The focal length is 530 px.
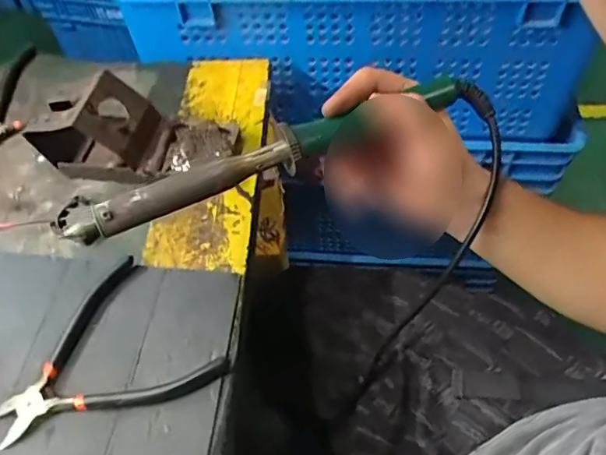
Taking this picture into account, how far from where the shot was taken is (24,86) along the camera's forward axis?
0.557 m

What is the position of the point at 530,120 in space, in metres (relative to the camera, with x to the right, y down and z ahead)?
(0.283, -0.133, 0.663)

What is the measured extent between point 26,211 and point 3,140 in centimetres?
10.8

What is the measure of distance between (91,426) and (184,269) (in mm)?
134

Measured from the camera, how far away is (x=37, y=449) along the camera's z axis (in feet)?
1.155

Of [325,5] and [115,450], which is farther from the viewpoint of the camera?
[325,5]

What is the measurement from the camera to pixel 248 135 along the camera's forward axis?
21.06 inches

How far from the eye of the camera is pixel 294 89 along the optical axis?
2.199 feet

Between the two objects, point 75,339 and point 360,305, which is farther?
point 360,305

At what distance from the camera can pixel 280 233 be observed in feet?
2.551

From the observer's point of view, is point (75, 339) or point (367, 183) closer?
point (367, 183)

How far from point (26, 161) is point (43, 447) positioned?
0.957 ft

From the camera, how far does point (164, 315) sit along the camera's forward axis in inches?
16.29

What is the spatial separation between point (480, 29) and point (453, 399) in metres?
0.388

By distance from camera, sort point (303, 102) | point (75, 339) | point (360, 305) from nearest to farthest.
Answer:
1. point (75, 339)
2. point (360, 305)
3. point (303, 102)

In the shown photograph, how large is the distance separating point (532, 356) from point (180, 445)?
31.6 cm

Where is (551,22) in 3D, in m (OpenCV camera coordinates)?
(0.257, -0.211, 0.550)

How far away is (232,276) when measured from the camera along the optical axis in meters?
0.435

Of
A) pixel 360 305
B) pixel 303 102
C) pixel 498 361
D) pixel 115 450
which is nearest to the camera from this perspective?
pixel 115 450

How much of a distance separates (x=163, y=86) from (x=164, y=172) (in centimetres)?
16.0

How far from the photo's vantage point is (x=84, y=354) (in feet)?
1.276

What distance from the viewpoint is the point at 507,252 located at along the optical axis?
1.332 feet

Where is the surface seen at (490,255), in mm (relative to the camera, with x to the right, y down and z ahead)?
(143, 21, 408)
